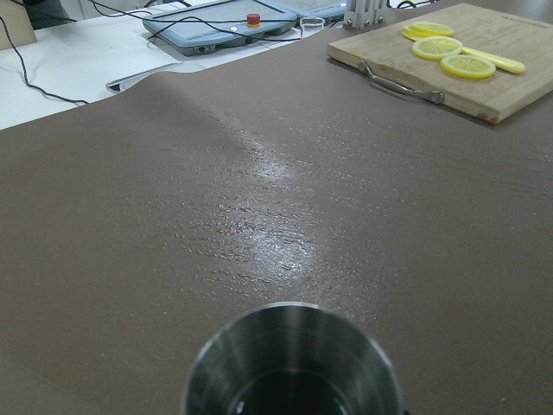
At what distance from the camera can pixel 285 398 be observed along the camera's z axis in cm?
15.6

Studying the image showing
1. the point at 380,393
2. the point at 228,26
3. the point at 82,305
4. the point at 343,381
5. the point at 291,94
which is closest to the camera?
the point at 380,393

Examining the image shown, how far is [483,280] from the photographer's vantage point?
25.4 centimetres

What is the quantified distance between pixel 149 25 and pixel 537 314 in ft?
2.99

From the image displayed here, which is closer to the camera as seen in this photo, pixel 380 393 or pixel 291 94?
pixel 380 393

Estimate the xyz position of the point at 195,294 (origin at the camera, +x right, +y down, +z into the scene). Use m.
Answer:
(-0.050, 0.052, 0.246)

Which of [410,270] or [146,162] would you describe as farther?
[146,162]

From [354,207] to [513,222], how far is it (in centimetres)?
11.6

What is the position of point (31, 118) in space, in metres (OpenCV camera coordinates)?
(-0.382, -0.143, 0.624)

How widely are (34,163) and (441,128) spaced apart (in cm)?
38.0

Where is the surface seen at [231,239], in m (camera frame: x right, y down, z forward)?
(-0.032, 0.020, 0.281)

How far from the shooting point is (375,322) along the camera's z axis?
9.10 inches

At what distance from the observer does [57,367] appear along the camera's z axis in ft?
0.69

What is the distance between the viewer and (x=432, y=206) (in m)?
0.31

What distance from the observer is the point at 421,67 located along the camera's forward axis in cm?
46.7

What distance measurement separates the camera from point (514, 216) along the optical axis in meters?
0.30

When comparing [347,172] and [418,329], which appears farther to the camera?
[347,172]

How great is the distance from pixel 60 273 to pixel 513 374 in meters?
0.27

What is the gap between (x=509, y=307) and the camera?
239 mm

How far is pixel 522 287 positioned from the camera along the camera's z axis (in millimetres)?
250

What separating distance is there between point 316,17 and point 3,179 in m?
0.78

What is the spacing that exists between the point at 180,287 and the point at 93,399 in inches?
2.97

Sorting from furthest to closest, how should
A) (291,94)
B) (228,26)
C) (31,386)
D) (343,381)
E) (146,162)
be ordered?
(228,26)
(291,94)
(146,162)
(31,386)
(343,381)
